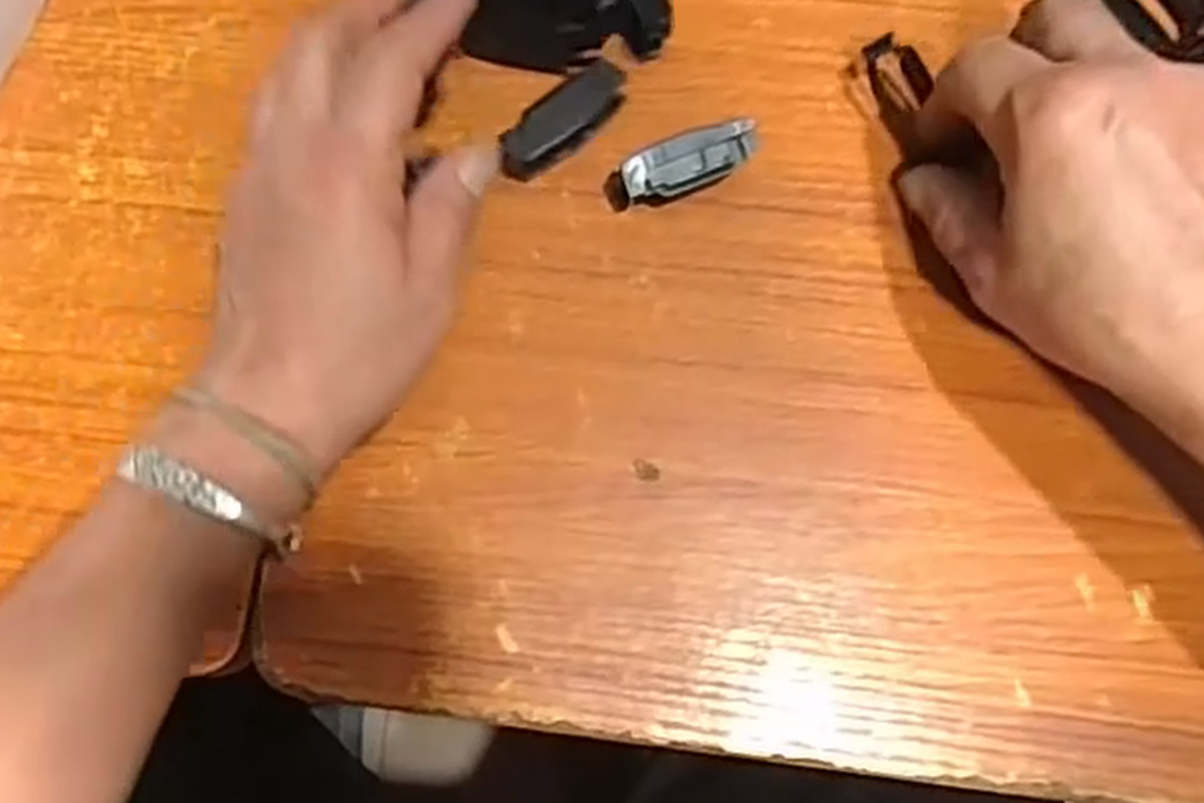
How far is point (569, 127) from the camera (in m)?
0.374
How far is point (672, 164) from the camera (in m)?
0.364
